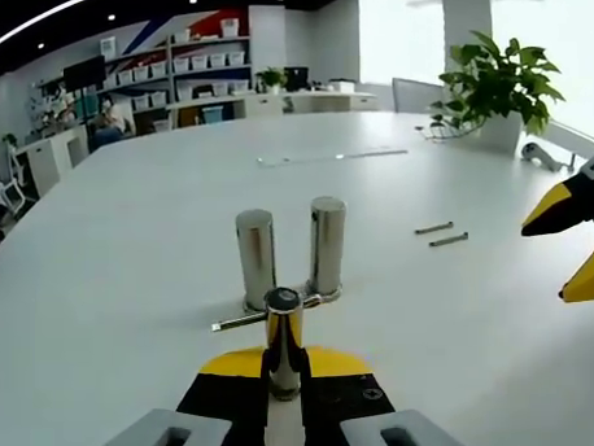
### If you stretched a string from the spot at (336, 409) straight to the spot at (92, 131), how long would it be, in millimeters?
4335 millimeters

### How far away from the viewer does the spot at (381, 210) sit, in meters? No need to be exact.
0.29 meters

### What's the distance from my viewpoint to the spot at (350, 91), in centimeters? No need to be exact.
343 centimeters

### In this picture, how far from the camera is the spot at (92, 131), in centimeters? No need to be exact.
297 centimeters

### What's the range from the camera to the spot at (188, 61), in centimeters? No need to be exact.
393 centimeters

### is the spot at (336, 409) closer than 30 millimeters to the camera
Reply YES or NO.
NO

